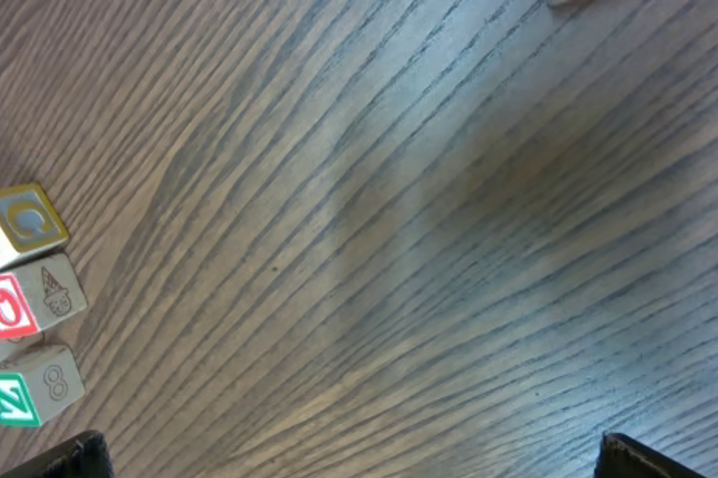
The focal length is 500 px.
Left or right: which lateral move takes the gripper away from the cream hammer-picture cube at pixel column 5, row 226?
right
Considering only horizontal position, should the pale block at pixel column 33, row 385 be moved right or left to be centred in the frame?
right
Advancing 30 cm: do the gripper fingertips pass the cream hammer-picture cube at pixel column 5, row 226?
Yes.
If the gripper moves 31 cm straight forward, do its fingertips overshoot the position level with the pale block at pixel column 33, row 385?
Yes.
